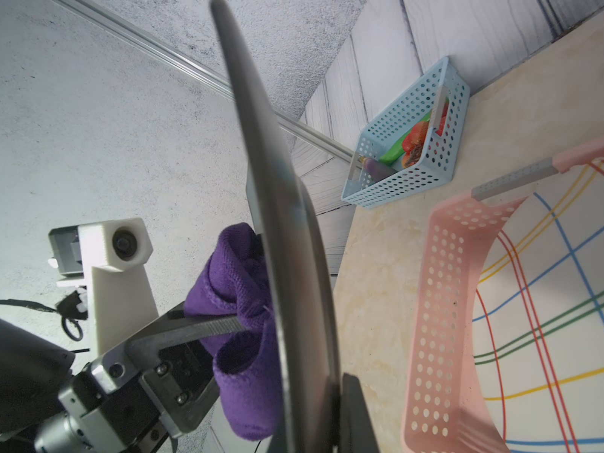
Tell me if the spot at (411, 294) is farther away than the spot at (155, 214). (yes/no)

no

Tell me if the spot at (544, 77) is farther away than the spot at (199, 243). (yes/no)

no

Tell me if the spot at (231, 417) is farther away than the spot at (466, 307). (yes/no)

no

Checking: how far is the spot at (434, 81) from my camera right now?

491 millimeters

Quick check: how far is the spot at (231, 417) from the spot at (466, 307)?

323 millimeters

